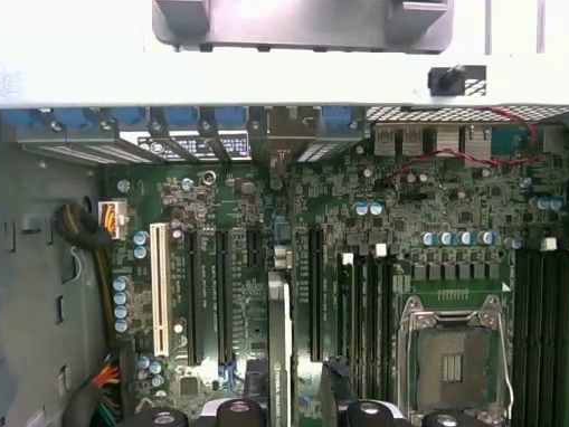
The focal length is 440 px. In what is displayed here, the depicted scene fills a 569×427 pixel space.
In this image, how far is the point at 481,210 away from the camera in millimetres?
302

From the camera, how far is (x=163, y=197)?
0.929 ft

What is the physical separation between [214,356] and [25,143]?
0.177 meters

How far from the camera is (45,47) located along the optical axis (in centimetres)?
29.9

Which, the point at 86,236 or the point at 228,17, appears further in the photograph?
the point at 228,17

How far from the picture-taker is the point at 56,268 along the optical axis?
0.228 m

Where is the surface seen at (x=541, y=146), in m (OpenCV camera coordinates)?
(0.165, -0.042, 0.285)

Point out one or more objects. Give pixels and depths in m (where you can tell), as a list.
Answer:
- CPU socket [454, 367]: 0.302 m
- gpu [278, 350]

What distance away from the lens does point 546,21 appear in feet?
1.062

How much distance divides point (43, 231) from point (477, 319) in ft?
0.903

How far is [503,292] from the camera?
0.304 meters

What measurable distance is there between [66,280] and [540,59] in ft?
0.791

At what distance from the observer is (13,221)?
0.618 ft

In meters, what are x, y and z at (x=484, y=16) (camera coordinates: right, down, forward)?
(0.142, -0.140, 0.321)

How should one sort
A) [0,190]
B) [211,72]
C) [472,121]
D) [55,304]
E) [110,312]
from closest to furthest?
[211,72] < [0,190] < [55,304] < [472,121] < [110,312]

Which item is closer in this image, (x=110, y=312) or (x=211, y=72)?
(x=211, y=72)

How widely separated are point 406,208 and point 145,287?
18.2 cm

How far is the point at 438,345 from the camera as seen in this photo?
0.300 metres
